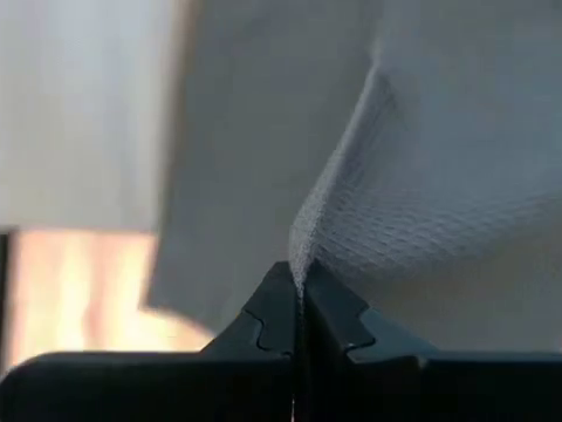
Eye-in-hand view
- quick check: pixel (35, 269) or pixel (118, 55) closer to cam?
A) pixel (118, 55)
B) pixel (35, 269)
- A
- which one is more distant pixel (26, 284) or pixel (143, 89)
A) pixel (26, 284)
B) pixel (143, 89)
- A
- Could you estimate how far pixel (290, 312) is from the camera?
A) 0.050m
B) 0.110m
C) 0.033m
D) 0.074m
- D
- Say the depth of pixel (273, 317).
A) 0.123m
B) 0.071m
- B
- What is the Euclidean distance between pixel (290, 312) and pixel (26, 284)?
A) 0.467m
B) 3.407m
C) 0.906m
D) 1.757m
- A
